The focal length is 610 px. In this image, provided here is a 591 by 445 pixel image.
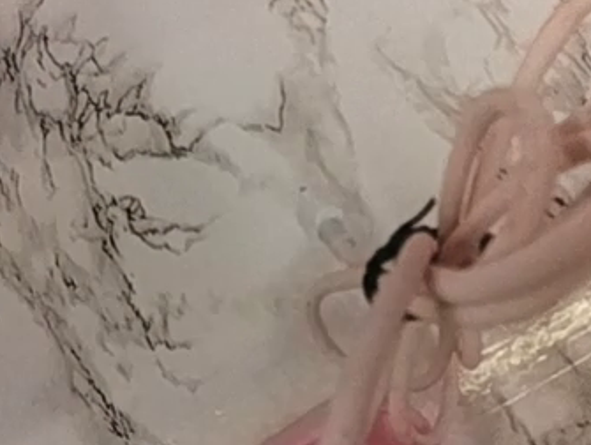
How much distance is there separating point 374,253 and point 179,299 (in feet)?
0.18

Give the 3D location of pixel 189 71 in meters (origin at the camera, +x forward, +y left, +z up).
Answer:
(0.179, 0.032, 0.046)

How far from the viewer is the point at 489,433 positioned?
14.0cm

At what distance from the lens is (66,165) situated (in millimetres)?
181

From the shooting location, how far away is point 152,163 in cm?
17.5

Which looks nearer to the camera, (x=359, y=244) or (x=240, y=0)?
(x=359, y=244)

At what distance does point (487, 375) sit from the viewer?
0.14 m

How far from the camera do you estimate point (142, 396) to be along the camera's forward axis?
0.524 feet

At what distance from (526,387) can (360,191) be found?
0.217 feet

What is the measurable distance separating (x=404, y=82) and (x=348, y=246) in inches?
1.91

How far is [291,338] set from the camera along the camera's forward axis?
6.12 inches

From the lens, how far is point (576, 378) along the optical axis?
0.455 ft

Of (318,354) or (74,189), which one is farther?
(74,189)

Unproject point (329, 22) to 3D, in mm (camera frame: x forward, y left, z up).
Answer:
(174, -10, 59)

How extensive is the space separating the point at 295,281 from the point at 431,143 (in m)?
0.05

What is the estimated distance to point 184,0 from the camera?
0.19 meters

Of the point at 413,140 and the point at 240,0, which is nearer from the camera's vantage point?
the point at 413,140

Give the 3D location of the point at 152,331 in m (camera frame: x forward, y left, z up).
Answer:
(0.163, 0.039, -0.030)

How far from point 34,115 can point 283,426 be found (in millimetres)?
127

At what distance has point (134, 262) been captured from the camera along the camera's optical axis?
169mm

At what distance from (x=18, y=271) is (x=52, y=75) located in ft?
0.22
